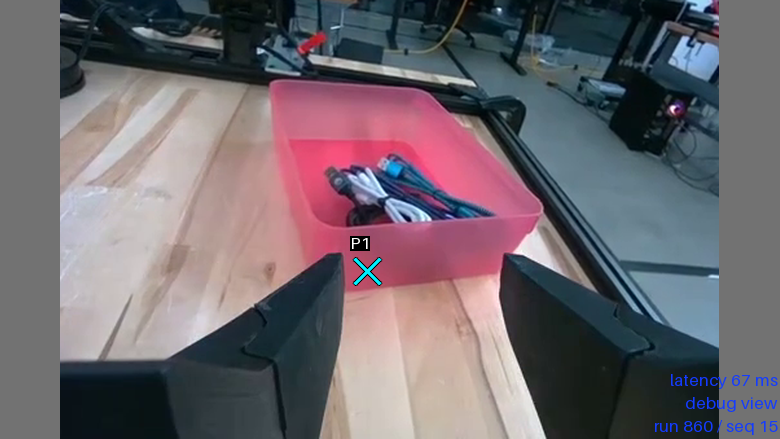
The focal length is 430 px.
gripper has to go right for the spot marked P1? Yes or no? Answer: no
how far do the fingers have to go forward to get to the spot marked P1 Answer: roughly 16.9 cm
